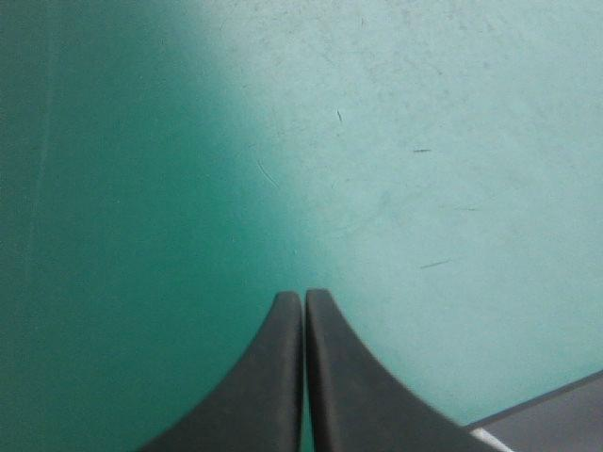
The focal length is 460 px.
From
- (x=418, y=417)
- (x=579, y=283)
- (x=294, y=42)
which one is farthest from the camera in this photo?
(x=294, y=42)

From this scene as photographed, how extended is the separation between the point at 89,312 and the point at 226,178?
0.332 feet

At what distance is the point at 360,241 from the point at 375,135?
62mm

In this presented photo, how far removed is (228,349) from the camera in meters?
0.229

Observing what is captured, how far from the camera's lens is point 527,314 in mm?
213

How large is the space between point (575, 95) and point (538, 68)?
2.4cm

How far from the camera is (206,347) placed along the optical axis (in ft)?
0.760

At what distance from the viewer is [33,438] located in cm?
22.9

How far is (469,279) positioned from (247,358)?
166 millimetres

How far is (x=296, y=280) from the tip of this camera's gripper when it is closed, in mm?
117

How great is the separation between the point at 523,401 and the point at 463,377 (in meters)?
0.025

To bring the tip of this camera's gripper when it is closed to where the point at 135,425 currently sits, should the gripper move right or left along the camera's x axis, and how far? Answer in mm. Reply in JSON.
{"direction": "left", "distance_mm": 79}

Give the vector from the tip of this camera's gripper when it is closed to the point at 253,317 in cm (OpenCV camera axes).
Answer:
(-2.4, 2.6, 11.3)

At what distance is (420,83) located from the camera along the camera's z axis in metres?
0.267

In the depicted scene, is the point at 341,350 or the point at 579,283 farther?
the point at 579,283

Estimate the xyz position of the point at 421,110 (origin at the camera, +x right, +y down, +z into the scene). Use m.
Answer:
(0.069, -0.051, 0.260)

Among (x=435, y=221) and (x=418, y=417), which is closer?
(x=418, y=417)

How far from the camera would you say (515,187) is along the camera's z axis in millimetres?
235

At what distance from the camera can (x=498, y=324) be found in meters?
0.214

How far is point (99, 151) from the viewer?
286mm

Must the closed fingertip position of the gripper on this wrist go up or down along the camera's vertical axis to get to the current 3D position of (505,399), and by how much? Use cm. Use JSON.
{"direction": "down", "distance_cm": 5.3}

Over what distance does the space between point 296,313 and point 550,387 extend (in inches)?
6.16

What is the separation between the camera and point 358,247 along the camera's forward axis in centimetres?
23.7

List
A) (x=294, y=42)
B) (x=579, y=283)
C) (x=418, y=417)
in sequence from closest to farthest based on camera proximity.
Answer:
(x=418, y=417), (x=579, y=283), (x=294, y=42)

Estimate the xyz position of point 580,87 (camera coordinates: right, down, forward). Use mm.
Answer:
(150, -62, 250)

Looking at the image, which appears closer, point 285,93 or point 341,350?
point 341,350

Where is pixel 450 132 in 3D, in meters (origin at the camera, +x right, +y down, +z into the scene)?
(0.082, -0.038, 0.253)
